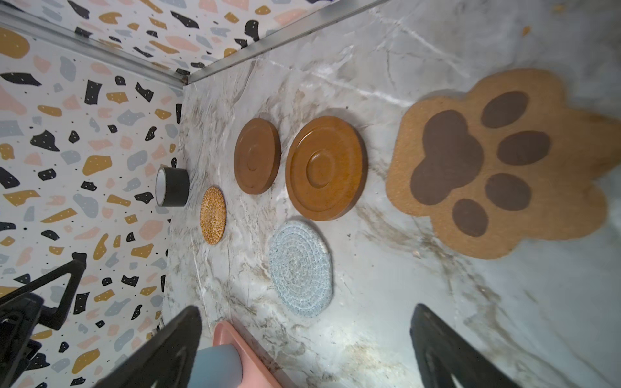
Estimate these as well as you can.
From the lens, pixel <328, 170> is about 23.8 cm away.
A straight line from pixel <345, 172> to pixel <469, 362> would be 17.0 cm long.
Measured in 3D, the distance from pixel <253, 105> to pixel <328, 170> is 19.7 cm.
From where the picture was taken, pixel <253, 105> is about 35.7 cm away.
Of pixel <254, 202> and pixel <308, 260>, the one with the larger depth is pixel <254, 202>.
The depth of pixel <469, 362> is 6.3 cm.
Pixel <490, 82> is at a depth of 14.8 cm.
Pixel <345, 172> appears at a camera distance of 22.0 cm.
